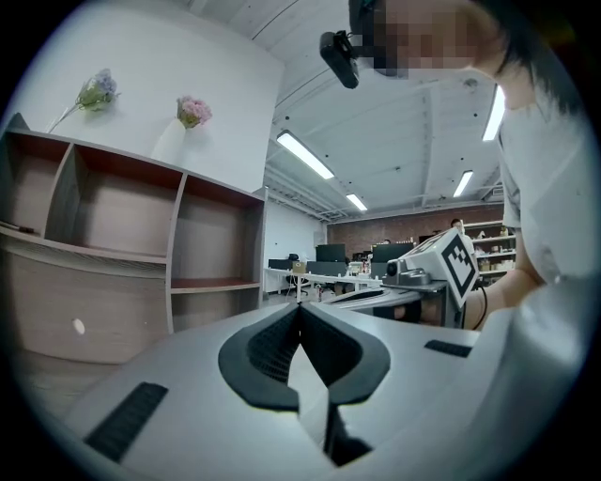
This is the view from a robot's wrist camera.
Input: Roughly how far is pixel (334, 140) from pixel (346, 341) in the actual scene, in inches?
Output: 100.2 inches
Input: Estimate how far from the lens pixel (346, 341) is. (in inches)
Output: 2.5 inches
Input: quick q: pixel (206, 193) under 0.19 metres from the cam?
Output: No
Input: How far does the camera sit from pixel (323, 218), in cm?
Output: 481.5 centimetres
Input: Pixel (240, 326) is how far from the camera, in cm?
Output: 7.3 centimetres
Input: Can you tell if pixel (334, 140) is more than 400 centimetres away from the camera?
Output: No
